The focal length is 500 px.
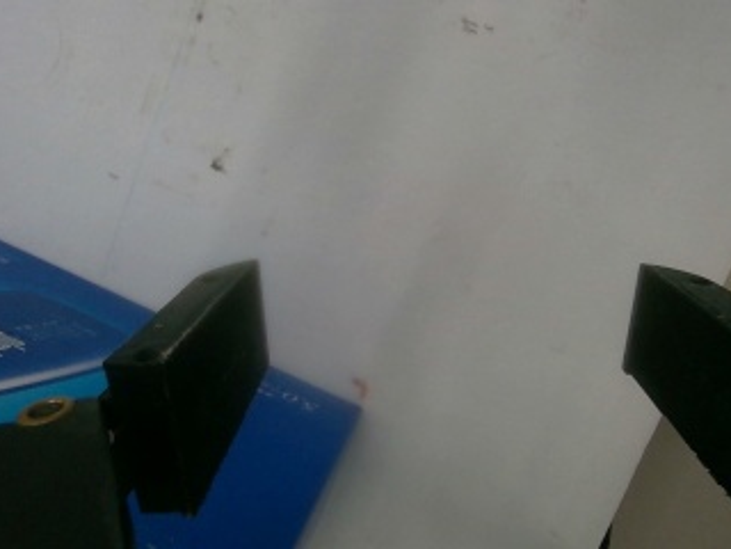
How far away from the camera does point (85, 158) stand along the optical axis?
0.271 meters

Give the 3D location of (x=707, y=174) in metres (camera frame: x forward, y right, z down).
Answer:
(0.226, 0.164, -0.048)

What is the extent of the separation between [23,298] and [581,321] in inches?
9.99

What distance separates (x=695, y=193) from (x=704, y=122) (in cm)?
3.4

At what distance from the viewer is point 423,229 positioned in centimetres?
24.8

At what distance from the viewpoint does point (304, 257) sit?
25.7 centimetres

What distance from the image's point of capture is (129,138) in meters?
0.267

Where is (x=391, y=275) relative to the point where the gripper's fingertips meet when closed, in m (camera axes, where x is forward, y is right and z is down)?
(0.139, -0.004, -0.007)

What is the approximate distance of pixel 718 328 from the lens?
0.074 metres

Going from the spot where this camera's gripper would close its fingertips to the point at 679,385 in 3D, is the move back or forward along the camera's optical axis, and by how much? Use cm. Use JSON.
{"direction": "back", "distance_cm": 2.8}

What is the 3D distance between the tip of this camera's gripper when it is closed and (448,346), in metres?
0.142

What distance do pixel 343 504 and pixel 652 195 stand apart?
22.1 cm

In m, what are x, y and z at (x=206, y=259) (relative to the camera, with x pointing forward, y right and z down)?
(0.265, -0.082, -0.008)

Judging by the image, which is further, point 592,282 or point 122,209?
point 122,209

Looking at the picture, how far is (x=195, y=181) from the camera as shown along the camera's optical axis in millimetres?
263

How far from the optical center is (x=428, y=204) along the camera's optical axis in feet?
0.809

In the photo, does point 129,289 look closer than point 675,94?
No

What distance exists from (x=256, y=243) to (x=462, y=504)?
17.1 cm

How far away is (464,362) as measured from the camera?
9.79 inches

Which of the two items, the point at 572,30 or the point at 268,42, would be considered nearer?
the point at 572,30

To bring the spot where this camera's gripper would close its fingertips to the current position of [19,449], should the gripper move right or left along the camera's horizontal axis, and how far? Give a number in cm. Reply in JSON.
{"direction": "left", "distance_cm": 5.8}

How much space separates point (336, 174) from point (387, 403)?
0.392 ft

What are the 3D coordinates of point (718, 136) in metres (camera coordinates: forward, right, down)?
(0.224, 0.168, -0.066)

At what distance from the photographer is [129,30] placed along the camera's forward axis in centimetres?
26.4

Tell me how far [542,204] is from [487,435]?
0.119 m
